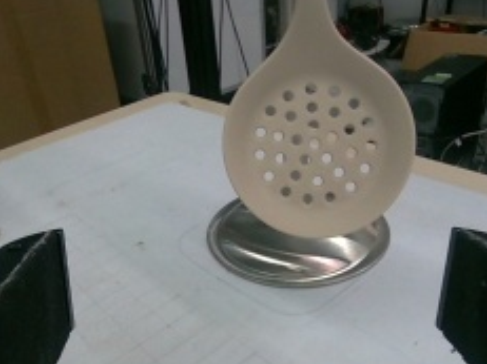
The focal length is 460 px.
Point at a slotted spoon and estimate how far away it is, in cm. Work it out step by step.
Position in the image: (319, 125)
Edges: (272, 227), (365, 57)
Apparent size = sqrt((365 - 272)**2 + (227 - 57)**2) = 194 px
Physical size ~ 10.0 cm
Distance from the camera = focal length * physical size / apparent size = 460 * 10.0 / 194 = 23.7 cm
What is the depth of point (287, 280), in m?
0.324
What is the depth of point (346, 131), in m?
0.246
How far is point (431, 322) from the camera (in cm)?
28.0
